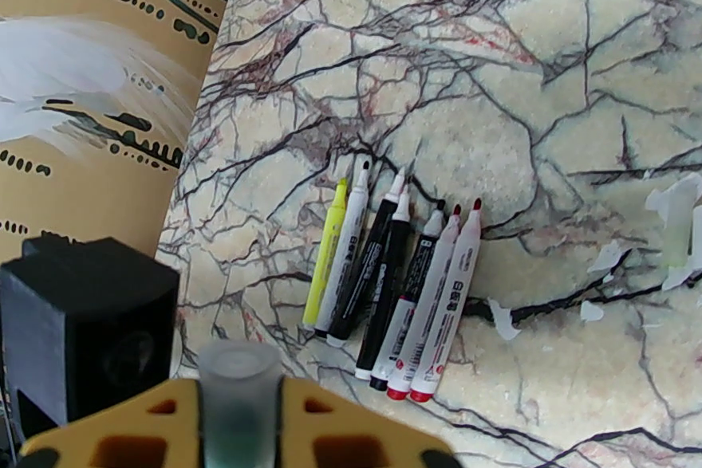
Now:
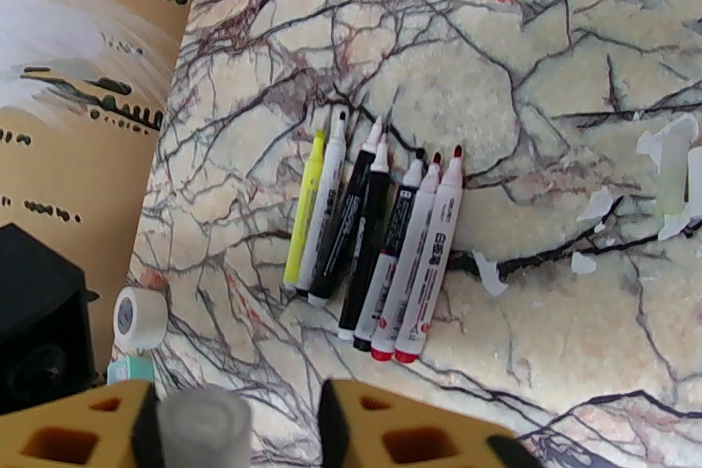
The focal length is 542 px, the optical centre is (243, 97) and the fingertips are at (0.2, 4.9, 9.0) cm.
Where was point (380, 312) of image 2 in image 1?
[397, 354]
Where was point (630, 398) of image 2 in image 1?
[630, 435]
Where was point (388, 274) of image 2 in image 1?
[407, 318]
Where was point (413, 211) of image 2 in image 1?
[433, 260]
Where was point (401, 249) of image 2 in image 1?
[420, 295]
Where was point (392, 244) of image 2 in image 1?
[412, 290]
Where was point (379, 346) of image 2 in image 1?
[395, 386]
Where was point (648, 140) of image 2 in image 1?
[656, 197]
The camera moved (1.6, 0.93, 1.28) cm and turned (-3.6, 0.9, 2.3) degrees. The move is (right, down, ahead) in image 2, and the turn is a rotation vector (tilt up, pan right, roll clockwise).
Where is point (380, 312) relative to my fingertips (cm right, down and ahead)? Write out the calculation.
Match in image 1: (397, 354)
Lens distortion: too large to triangulate
Estimated depth: about 29.5 cm
Right of the camera: about 8.2 cm
Down from the camera: about 12.9 cm
From the fingertips = (right, down, depth) - fingertips = (8.2, 12.9, 29.5) - (0.2, 4.9, 9.0) = (8.0, 8.0, 20.5) cm
If I closed now, would that point be between the fingertips? no
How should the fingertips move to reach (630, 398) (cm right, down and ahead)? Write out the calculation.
Match in image 1: (630, 435)
Lens distortion: too large to triangulate
Estimated depth: about 16.0 cm
Right of the camera: about 17.7 cm
Down from the camera: about 13.7 cm
From the fingertips = (right, down, depth) - fingertips = (17.7, 13.7, 16.0) - (0.2, 4.9, 9.0) = (17.5, 8.8, 7.0) cm
If I closed now, would that point be between the fingertips? no
